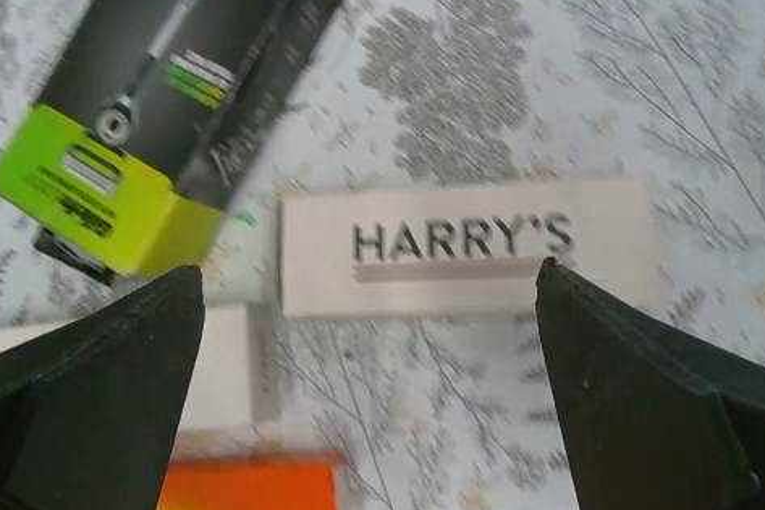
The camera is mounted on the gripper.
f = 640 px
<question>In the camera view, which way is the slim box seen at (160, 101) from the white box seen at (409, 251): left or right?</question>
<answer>left</answer>
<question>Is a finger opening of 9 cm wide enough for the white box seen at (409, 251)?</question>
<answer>Yes.</answer>
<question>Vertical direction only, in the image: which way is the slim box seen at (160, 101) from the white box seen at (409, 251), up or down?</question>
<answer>up</answer>
